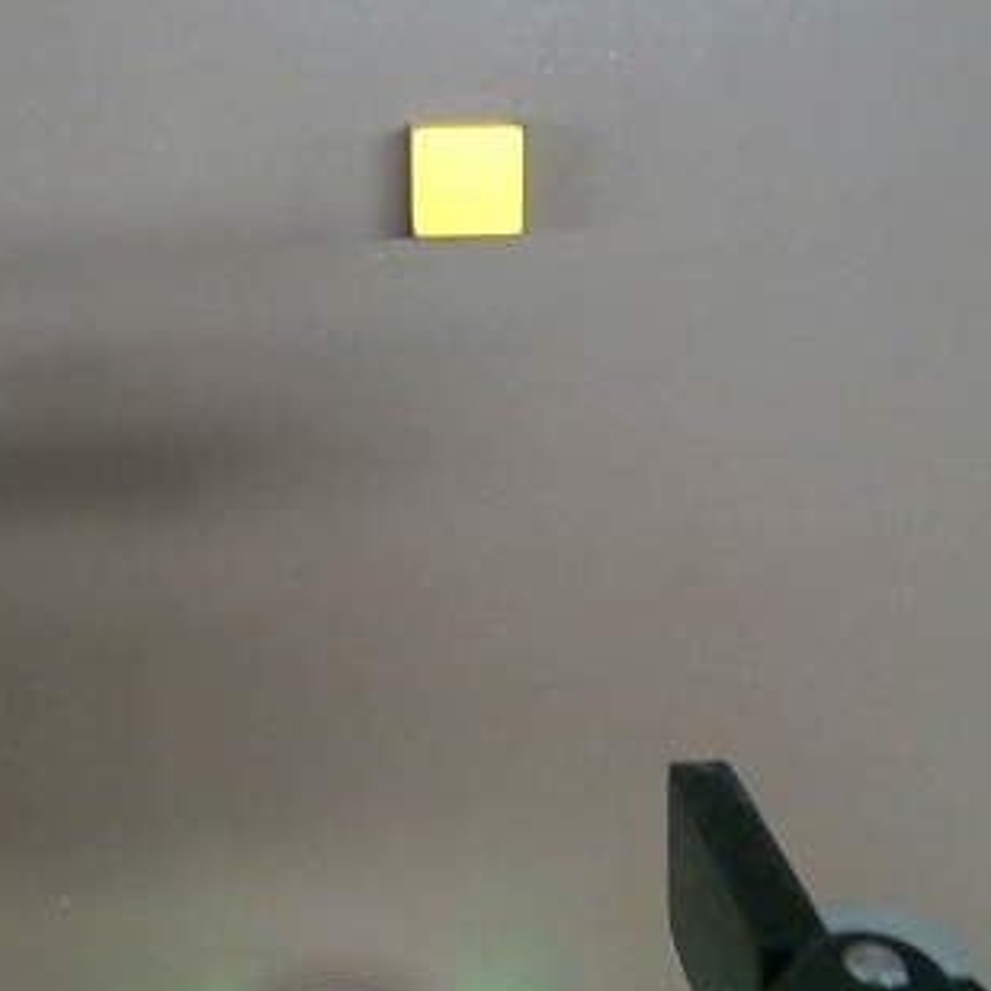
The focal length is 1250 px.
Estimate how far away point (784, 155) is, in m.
0.618
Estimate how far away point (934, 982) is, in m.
0.102
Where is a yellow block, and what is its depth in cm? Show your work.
Location: (460, 161)
Edges: (466, 123), (466, 235)
Size in the image = 235 - 123 = 112 px
True size: about 5.4 cm
Distance from the camera = focal length * true size / size in the image = 1250 * 5.4 / 112 = 60.3 cm
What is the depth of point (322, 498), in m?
0.660
